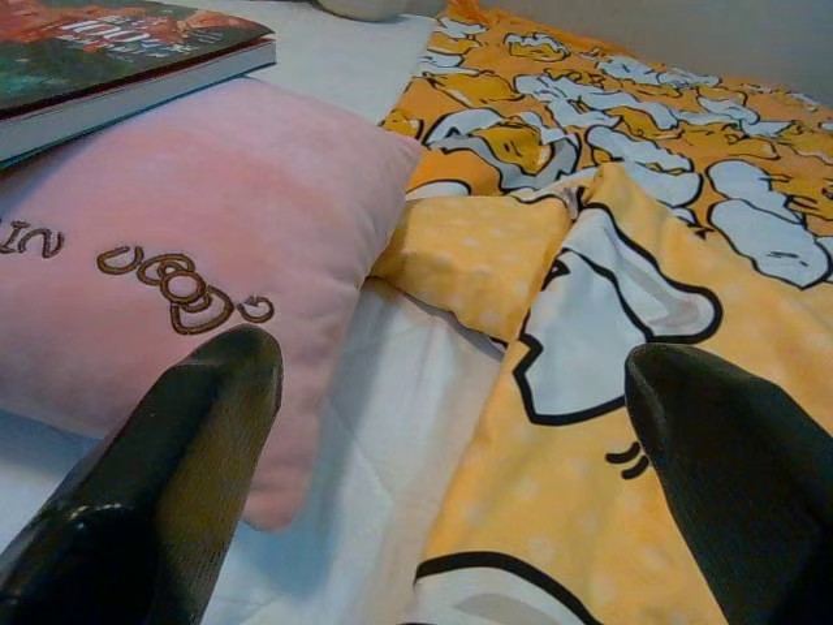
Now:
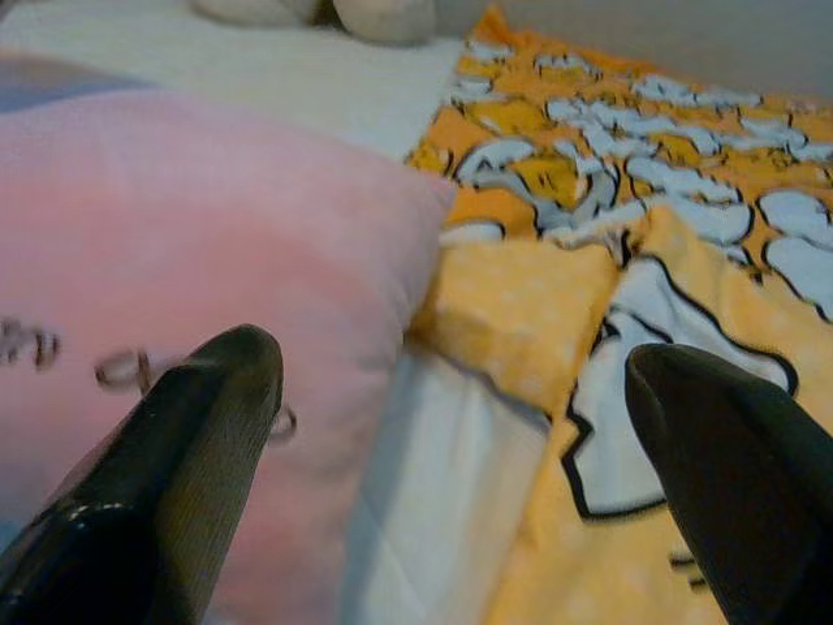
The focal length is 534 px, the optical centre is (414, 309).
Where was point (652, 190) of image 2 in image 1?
[611, 158]
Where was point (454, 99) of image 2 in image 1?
[426, 72]
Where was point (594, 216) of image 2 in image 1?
[555, 179]
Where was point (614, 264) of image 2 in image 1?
[569, 216]
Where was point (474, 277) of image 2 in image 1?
[440, 226]
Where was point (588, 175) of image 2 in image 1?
[551, 142]
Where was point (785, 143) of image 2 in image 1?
[738, 120]
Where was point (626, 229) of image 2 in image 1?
[581, 187]
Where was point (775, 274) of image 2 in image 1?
[717, 232]
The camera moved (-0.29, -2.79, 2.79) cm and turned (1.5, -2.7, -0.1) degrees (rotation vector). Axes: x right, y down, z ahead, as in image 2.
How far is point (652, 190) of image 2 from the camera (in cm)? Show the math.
Match in image 1: (611, 158)
Lens distortion: small
Corrected for the turn = (611, 158) rotated by (-1.5, 2.7, 0.1) degrees = (639, 171)
Parallax in y = 171 - 190 = -19 px
Pixels from centre = 171 - 309 = -138 px
Depth = (focal length * move down - pixels from centre * move ahead) / parallax = (534 * (-2.79) - (-138) * 2.79) / (-19) = (-1489.86 - (-385.02)) / (-19) = -1104.84 / (-19) = 58.1 cm
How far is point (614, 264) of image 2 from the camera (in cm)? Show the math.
Match in image 1: (569, 216)
Lens distortion: small
Corrected for the turn = (569, 216) rotated by (-1.5, 2.7, 0.1) degrees = (596, 229)
Parallax in y = 229 - 264 = -35 px
Pixels from centre = 229 - 309 = -80 px
Depth = (focal length * move down - pixels from centre * move ahead) / parallax = (534 * (-2.79) - (-80) * 2.79) / (-35) = (-1489.86 - (-223.2)) / (-35) = -1266.66 / (-35) = 36.2 cm
